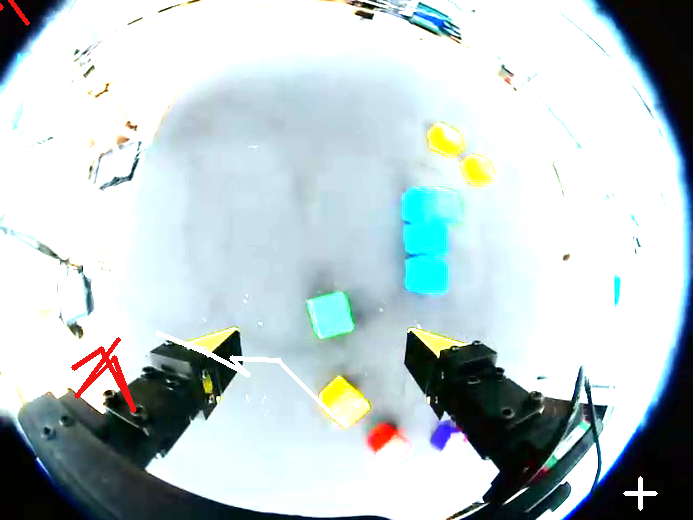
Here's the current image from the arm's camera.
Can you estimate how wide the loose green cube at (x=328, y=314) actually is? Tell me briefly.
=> I'd put it at 3.4 centimetres.
